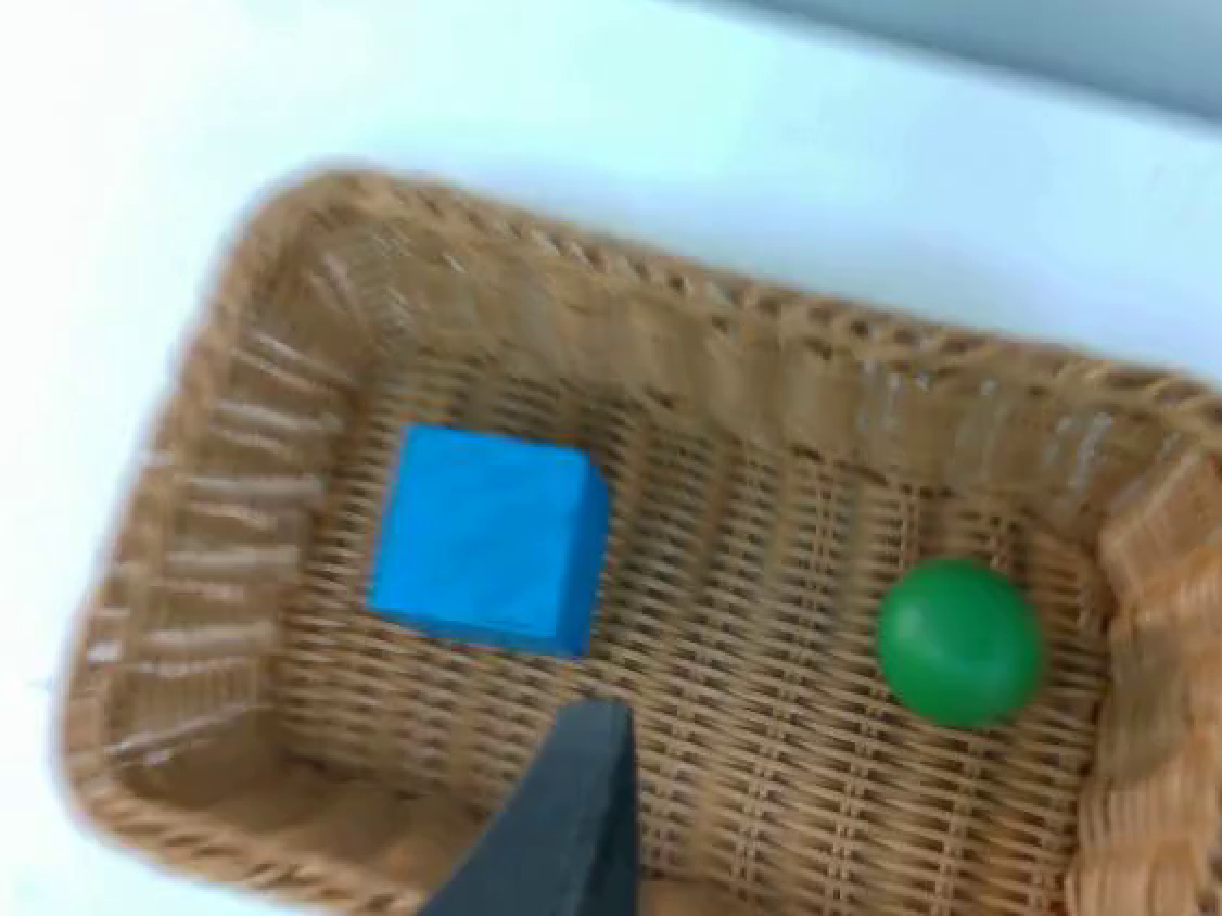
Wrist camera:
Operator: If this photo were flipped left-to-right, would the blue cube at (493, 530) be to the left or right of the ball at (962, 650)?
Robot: Right.
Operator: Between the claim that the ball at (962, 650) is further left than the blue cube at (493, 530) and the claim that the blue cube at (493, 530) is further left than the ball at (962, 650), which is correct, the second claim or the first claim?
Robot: The second claim.
